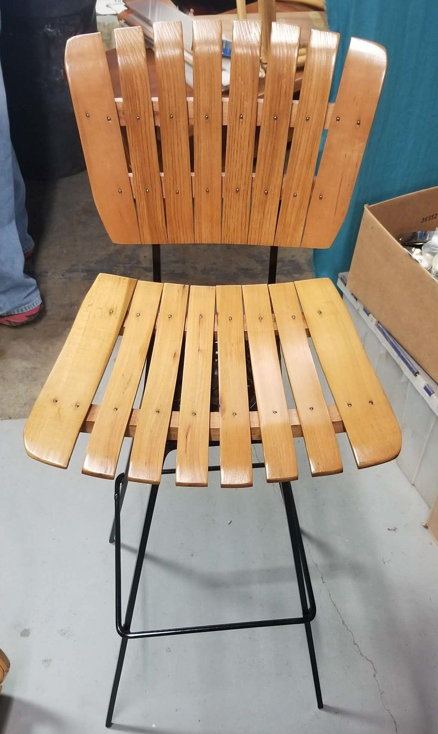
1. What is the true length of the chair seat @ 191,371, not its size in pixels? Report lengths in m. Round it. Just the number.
0.41
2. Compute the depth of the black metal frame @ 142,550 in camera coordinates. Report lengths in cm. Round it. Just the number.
105
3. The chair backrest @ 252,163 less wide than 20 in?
yep
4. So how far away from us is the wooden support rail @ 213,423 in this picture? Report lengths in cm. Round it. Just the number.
93
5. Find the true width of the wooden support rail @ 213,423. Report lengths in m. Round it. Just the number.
0.03
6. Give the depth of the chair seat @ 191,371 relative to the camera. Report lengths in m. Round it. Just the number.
0.99
